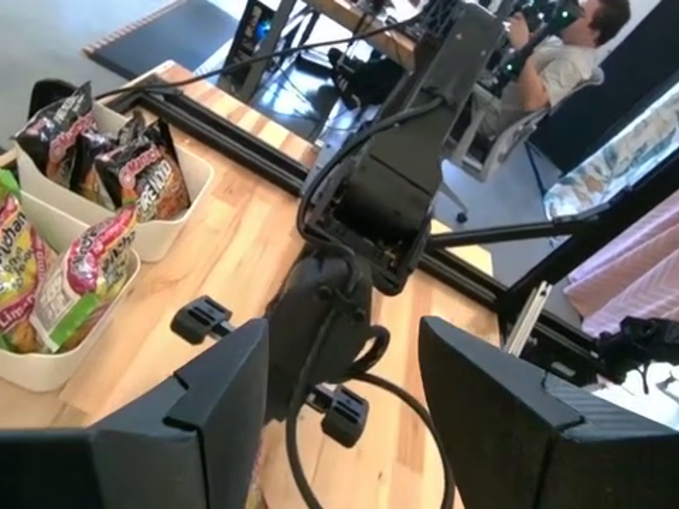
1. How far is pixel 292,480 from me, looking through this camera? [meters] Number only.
0.457
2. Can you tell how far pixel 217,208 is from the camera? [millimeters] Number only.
667
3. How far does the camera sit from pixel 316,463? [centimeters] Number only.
48.3
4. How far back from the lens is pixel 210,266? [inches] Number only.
23.1
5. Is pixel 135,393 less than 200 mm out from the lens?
No
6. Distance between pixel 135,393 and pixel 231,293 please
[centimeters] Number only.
18.2
